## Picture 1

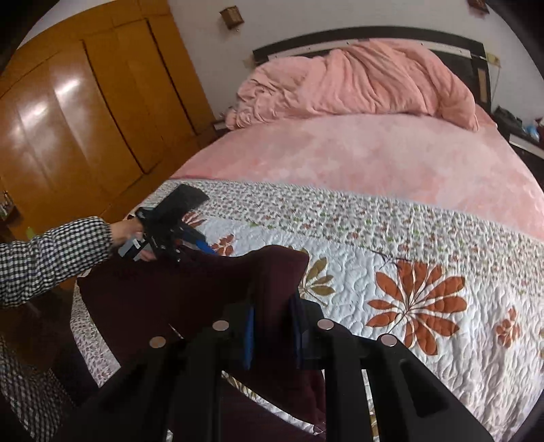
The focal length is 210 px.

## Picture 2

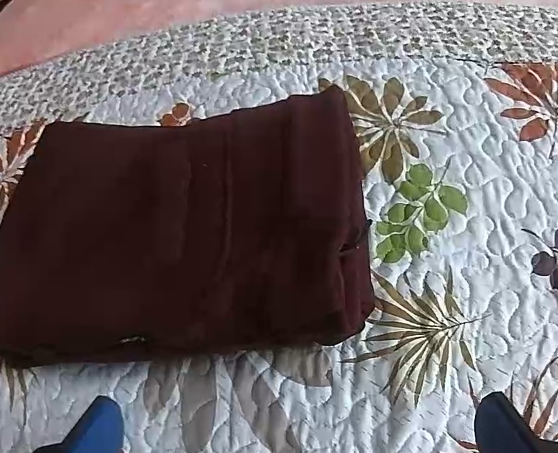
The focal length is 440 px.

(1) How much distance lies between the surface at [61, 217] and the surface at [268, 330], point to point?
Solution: The distance is about 0.19 metres.
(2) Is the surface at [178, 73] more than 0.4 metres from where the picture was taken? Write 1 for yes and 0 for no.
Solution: 1
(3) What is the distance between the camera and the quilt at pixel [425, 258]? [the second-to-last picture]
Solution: Its depth is about 0.28 metres.
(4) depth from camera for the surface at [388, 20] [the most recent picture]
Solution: It's roughly 0.50 metres from the lens.
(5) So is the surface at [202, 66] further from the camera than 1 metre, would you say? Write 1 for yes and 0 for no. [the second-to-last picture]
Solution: 1
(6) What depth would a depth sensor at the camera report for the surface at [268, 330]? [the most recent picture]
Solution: 0.23 metres from the camera.
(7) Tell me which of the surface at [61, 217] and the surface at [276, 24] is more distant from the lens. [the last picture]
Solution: It's the surface at [276, 24].
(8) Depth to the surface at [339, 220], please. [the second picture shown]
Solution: The camera is 0.25 metres from the surface at [339, 220].
